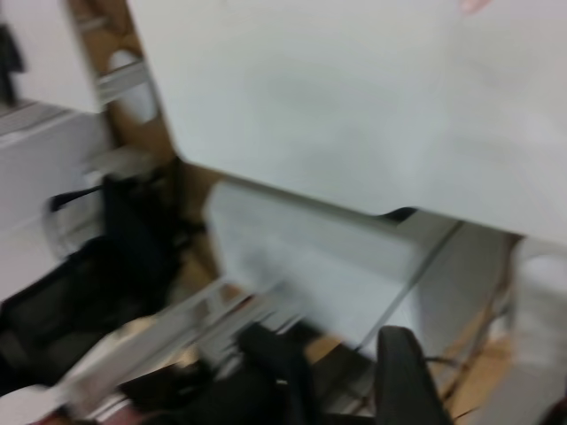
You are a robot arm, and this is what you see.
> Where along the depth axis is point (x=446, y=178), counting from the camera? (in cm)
49.9 centimeters
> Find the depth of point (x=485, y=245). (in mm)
914 millimeters
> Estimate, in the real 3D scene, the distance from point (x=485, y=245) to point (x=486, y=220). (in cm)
45.5 centimeters
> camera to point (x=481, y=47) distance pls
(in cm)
41.6 centimeters
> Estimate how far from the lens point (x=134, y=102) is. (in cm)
243.9 centimeters
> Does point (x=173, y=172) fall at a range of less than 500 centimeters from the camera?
yep
